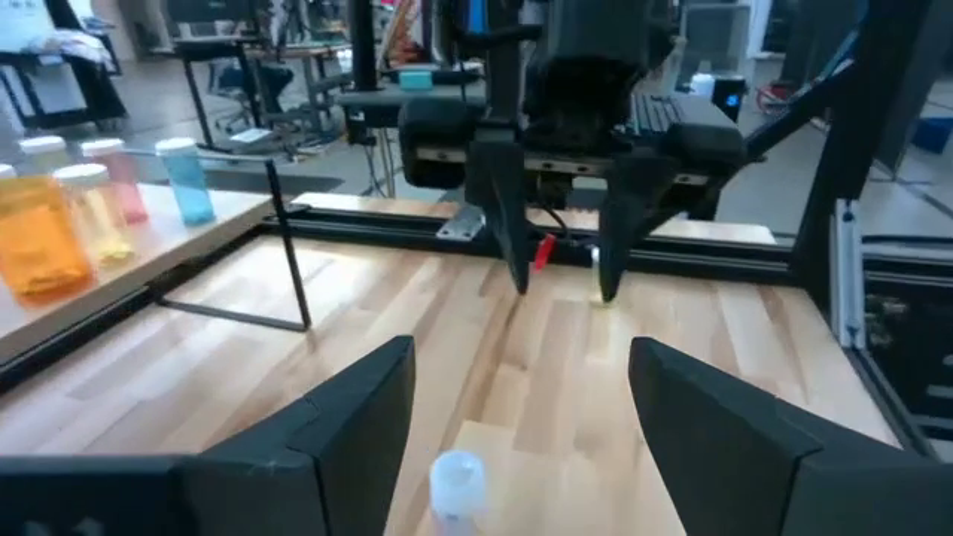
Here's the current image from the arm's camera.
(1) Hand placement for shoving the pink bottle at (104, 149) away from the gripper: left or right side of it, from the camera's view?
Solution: right
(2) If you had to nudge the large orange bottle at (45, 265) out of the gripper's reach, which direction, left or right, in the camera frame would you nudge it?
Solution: left
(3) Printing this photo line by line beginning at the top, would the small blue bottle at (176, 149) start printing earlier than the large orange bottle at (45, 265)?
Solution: yes
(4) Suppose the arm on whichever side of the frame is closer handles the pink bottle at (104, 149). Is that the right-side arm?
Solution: no
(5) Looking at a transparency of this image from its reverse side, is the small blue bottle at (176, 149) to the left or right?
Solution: right
